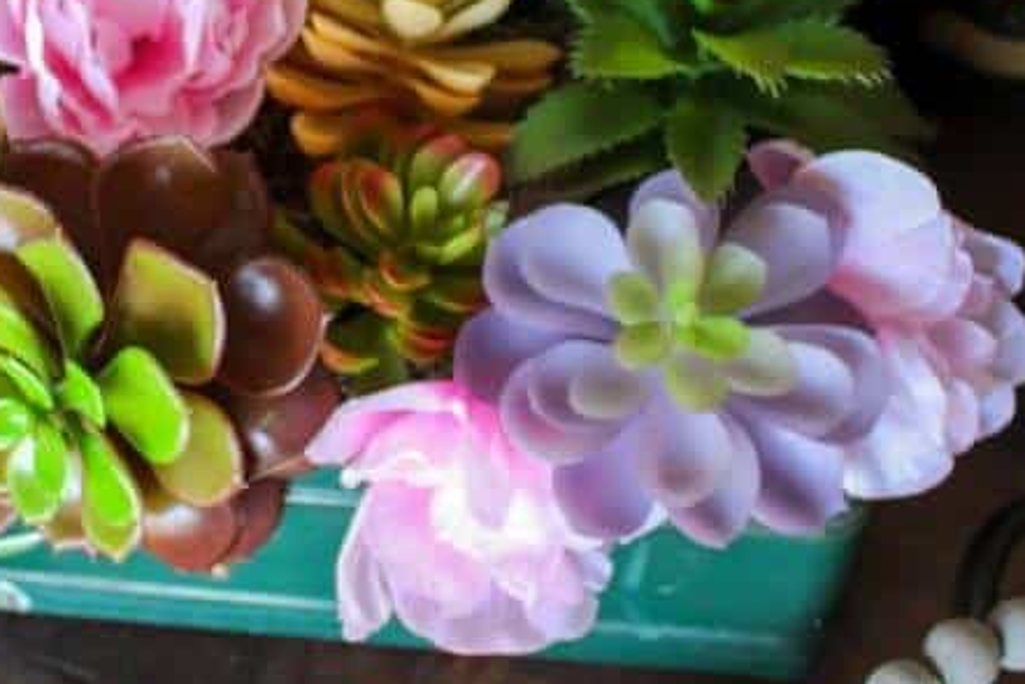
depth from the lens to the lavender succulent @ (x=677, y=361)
approximately 28.8 inches
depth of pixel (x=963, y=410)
approximately 29.4 inches
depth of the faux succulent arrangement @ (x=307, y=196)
approximately 32.7 inches
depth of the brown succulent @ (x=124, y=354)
approximately 28.7 inches
